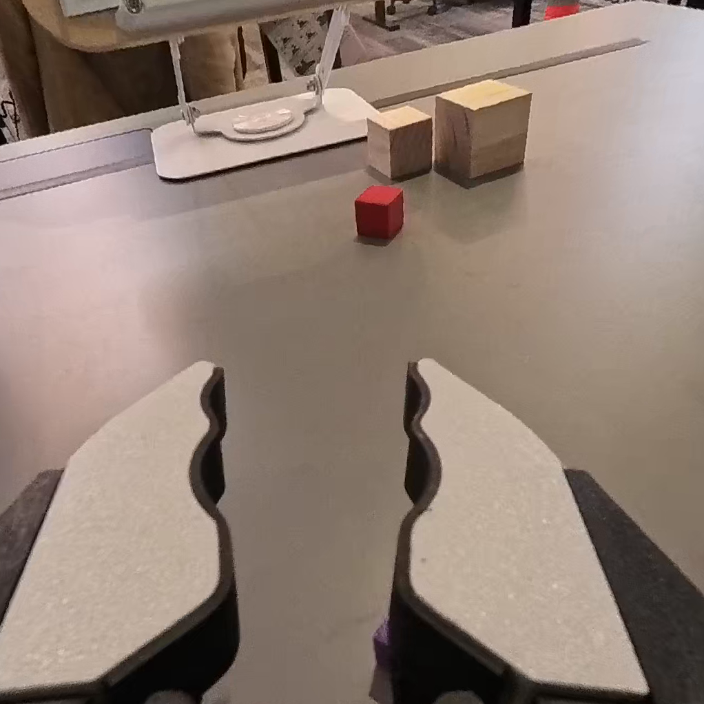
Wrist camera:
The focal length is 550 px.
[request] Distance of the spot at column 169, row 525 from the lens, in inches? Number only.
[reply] 3.0
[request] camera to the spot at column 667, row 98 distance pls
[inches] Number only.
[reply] 21.4
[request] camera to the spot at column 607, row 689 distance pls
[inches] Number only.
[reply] 2.3
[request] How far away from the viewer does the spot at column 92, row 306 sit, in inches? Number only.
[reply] 14.2
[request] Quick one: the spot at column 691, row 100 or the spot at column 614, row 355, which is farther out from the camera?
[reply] spot at column 691, row 100
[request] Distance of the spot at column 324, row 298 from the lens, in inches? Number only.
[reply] 13.5
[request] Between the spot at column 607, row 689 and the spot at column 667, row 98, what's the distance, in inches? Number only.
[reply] 23.8
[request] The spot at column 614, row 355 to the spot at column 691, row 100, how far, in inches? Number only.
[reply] 14.8
